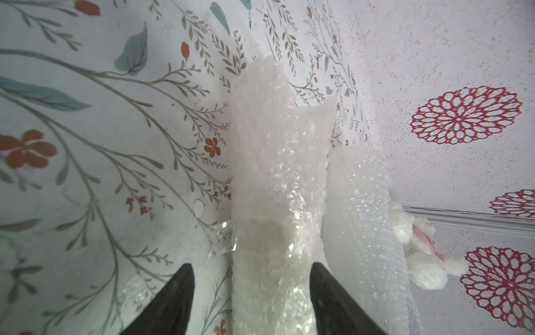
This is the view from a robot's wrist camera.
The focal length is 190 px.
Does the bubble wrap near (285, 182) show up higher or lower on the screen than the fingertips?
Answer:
Higher
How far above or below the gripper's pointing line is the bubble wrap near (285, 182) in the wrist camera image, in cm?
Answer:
Up 2.9 cm
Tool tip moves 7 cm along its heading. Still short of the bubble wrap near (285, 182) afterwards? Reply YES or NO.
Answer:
NO
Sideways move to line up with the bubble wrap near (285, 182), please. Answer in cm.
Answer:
Right 1.8 cm
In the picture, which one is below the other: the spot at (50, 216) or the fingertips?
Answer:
The fingertips
